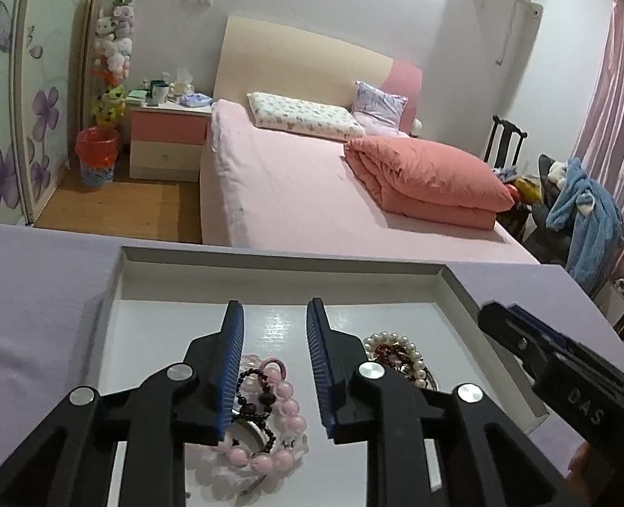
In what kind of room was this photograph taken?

A bedroom.

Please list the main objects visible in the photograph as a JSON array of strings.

["tray", "pink beaded bracelet", "black beaded jewellery", "pearl-like beaded jewellery", "bed", "pillows", "folded pink quilt", "nightstand", "waste bin with red liner", "plush toys", "black chair", "blue cloth", "pink curtain"]

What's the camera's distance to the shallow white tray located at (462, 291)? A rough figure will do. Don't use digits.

thirty-three centimetres

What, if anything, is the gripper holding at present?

The gripper is not holding anything; its jaws are open.

